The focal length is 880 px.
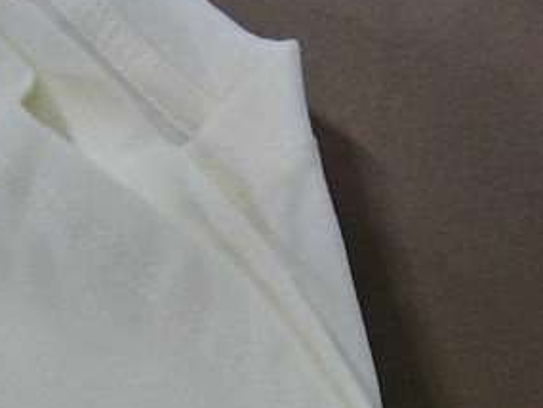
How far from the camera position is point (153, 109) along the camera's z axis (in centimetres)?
22.0

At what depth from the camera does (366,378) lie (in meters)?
0.17

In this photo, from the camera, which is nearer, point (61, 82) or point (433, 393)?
point (433, 393)

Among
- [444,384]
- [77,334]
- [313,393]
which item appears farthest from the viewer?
[77,334]

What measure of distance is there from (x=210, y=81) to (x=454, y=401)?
96mm

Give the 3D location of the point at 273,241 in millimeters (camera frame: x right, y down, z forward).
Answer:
(0, 8, 191)

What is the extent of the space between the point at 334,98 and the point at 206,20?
0.04 meters

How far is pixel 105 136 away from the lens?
0.22 meters

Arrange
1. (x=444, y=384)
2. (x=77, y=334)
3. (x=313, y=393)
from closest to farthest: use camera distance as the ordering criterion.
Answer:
(x=313, y=393) → (x=444, y=384) → (x=77, y=334)

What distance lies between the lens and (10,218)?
0.751ft

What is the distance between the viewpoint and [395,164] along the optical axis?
208 millimetres

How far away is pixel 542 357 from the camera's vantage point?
19.1cm

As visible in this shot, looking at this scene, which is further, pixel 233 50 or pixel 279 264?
pixel 233 50

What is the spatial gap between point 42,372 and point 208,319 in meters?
0.05

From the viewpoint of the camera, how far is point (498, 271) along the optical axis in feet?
0.65

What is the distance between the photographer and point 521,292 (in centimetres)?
19.4

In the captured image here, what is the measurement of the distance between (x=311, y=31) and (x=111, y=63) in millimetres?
51

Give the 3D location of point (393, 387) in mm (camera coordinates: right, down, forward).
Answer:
(29, 43, 202)

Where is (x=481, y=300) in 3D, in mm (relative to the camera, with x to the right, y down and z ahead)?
(48, 22, 197)

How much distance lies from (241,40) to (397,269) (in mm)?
67

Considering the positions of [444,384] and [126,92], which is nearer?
[444,384]

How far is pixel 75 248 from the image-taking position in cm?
22.1

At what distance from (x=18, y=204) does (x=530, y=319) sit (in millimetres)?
129
